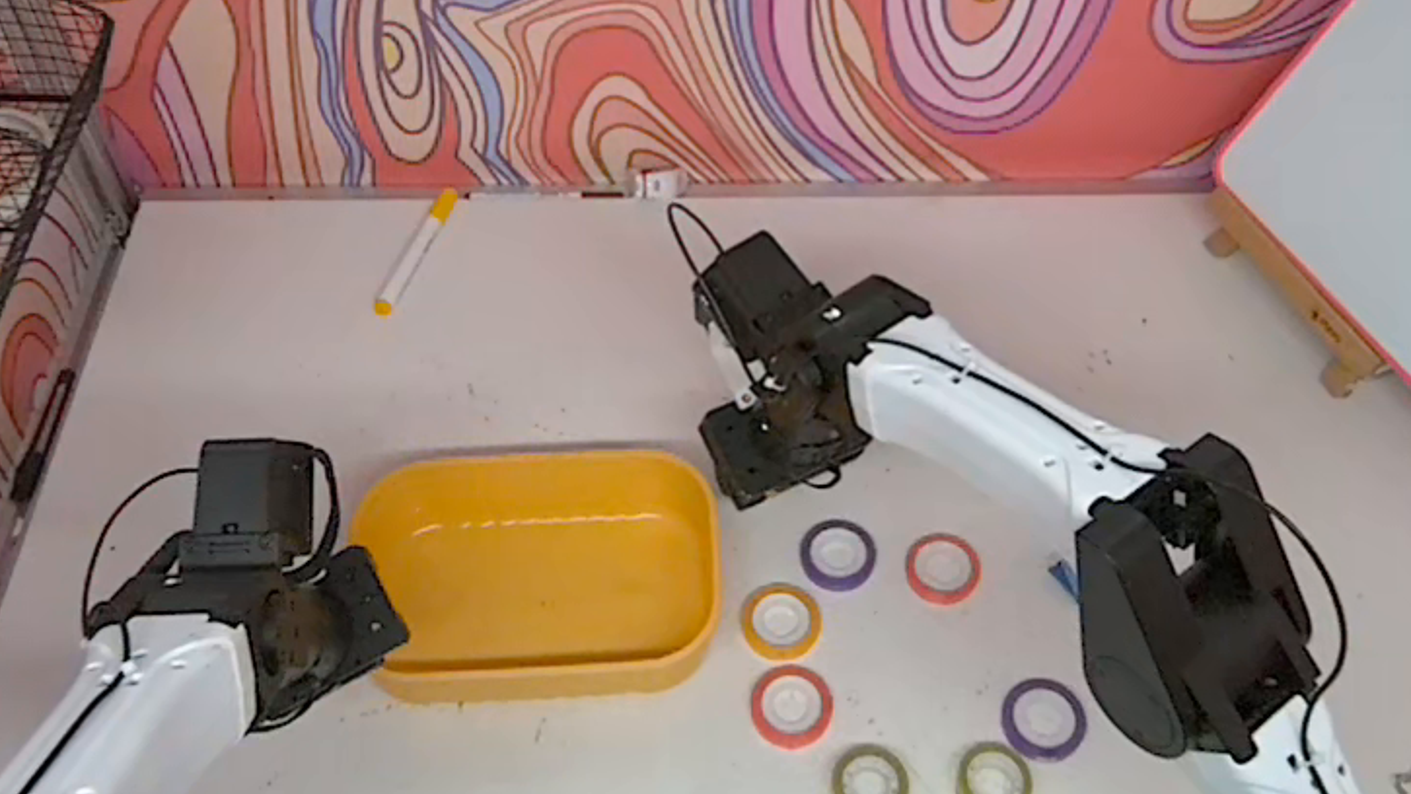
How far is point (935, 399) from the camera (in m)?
0.73
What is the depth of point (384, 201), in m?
1.24
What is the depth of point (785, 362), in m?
0.79
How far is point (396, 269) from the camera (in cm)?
116.5
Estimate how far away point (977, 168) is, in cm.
125.5
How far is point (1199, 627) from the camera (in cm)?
65.3
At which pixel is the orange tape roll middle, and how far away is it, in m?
(781, 619), 0.972 m
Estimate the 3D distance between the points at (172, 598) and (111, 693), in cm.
8.9
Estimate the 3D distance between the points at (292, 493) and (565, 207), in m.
0.54
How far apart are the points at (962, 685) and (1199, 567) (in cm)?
28.2
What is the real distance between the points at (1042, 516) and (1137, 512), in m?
0.04
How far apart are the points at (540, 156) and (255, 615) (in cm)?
66.5
